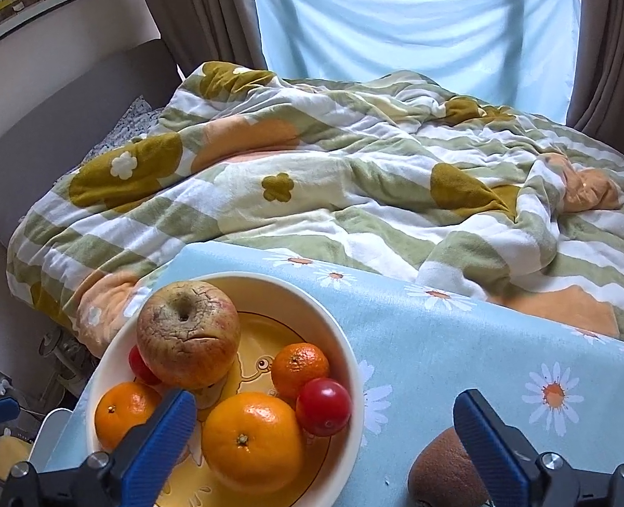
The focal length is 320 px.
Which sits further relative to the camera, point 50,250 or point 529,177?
point 50,250

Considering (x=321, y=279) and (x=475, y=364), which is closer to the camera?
(x=475, y=364)

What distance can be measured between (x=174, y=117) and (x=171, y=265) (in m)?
0.74

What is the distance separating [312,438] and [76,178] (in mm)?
852

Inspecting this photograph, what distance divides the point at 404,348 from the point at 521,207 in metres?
0.41

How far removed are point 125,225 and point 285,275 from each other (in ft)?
1.79

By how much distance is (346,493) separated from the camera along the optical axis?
14.6 cm

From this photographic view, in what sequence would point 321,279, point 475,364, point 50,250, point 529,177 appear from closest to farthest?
1. point 475,364
2. point 321,279
3. point 529,177
4. point 50,250

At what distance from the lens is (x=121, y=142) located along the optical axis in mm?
937

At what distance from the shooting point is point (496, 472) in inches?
2.51

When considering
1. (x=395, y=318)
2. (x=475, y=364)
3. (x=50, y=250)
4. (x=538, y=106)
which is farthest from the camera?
(x=538, y=106)

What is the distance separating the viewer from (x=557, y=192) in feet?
1.59

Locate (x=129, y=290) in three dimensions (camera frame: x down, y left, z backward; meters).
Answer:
(0.062, 0.369, -0.568)

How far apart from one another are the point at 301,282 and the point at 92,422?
19.9cm

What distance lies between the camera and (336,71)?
123.7cm

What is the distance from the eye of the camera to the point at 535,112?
0.99 m

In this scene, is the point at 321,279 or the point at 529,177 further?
the point at 529,177

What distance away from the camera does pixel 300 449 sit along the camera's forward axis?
13.8 cm

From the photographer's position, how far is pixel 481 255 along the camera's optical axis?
38.1 cm

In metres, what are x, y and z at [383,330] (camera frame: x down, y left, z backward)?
(0.054, -0.051, -0.219)

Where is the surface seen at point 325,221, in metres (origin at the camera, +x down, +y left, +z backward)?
(-0.057, -0.024, -0.567)

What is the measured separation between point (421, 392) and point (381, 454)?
0.05 m

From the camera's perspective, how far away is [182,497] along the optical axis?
148 millimetres
